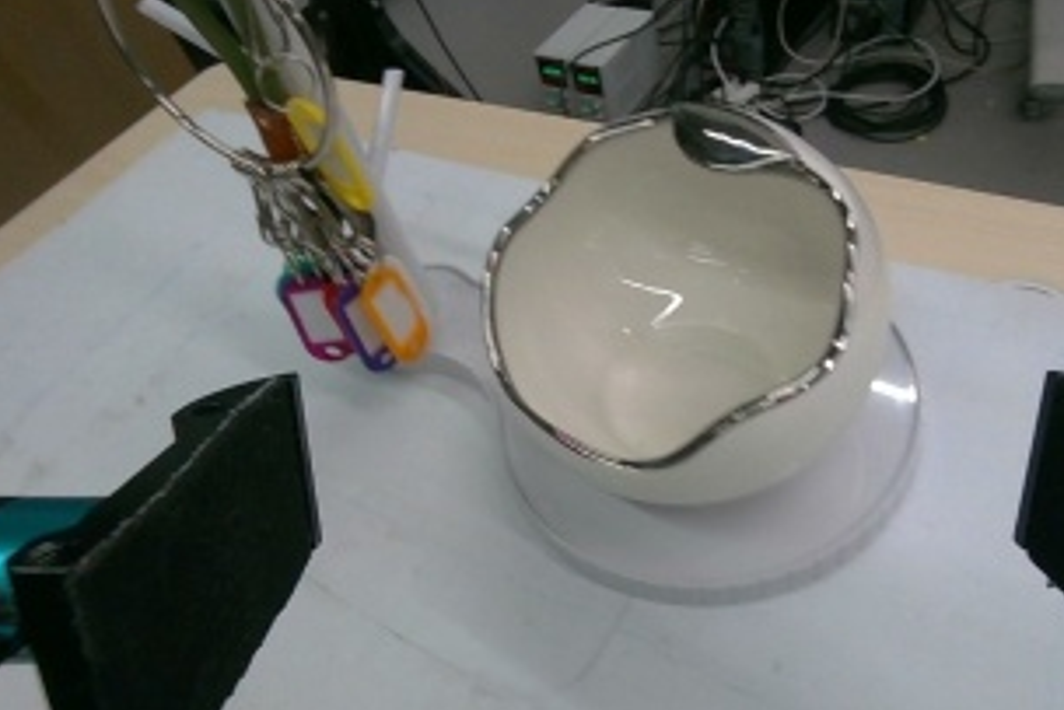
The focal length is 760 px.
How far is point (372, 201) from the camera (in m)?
0.288
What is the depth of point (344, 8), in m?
1.311
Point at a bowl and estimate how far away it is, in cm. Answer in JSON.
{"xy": [684, 281], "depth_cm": 30.2}
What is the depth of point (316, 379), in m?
0.370
